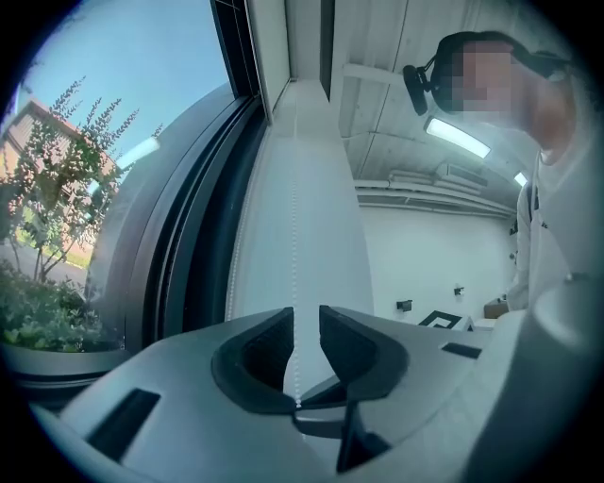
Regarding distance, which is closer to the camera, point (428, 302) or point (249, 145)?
point (249, 145)

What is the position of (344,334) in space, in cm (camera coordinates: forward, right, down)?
(6.8, 2.3, 5.2)

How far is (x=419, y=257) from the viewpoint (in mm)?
1685

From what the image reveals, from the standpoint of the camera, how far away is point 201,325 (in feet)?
0.510

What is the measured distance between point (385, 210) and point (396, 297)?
1277 millimetres

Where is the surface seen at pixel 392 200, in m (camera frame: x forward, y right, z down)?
(1.932, 1.355, -0.607)

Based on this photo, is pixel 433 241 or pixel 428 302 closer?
pixel 428 302

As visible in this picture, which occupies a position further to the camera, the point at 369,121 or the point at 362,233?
the point at 369,121

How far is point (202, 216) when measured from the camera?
0.659 ft

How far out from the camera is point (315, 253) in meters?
0.224

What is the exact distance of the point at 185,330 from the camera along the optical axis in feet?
0.486

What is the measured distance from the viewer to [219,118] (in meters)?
0.280

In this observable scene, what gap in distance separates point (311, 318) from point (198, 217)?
23.0cm

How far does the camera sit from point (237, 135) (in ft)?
0.928

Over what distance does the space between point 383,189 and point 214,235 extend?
2052 millimetres

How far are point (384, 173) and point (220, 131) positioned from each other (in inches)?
86.22

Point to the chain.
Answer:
(293, 218)

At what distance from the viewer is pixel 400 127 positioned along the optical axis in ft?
3.812
